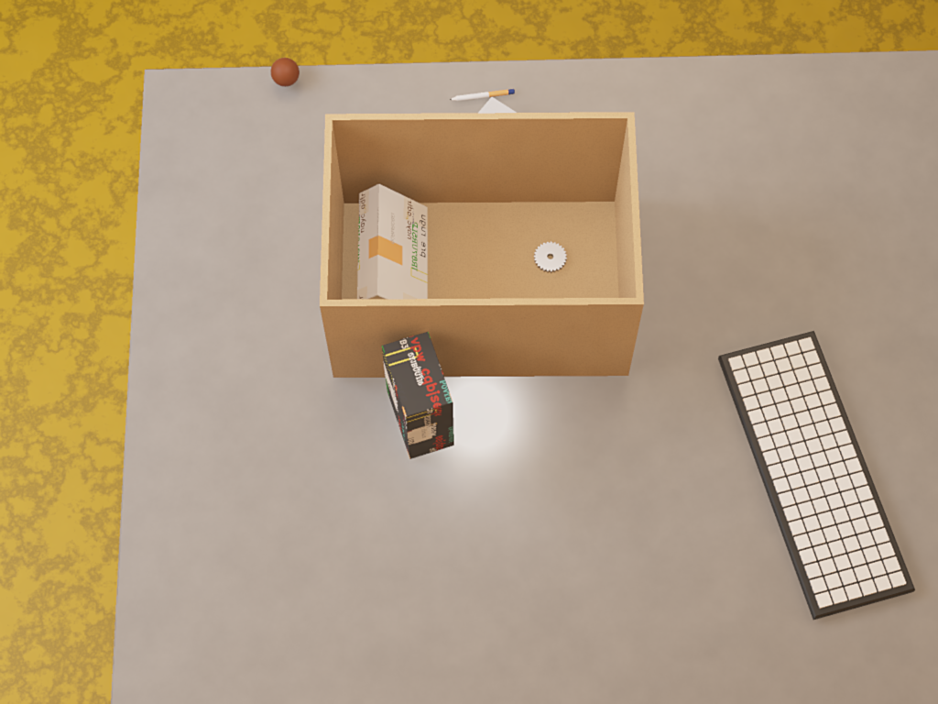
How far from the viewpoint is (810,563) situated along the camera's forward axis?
215.0 cm

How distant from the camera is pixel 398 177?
7.528 feet

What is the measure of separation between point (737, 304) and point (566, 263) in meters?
0.231

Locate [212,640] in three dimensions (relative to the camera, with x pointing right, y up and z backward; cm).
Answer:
(-31.0, -34.9, -212.8)

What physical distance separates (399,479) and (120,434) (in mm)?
932

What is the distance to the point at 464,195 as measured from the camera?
2.342 meters

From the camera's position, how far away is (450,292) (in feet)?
7.569

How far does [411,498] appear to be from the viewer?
2199mm

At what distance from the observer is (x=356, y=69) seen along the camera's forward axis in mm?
2446

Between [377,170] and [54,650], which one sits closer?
[377,170]

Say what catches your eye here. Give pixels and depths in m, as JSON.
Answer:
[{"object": "ball", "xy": [285, 71], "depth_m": 2.401}, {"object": "box", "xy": [419, 395], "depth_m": 2.092}]

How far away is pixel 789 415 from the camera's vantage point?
2.226 metres

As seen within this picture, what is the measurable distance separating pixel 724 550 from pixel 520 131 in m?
0.577

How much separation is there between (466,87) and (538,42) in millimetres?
901

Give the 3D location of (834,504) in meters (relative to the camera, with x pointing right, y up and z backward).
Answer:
(0.453, -0.189, -2.177)

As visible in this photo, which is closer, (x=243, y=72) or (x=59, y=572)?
(x=243, y=72)

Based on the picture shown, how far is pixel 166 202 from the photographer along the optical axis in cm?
236.4
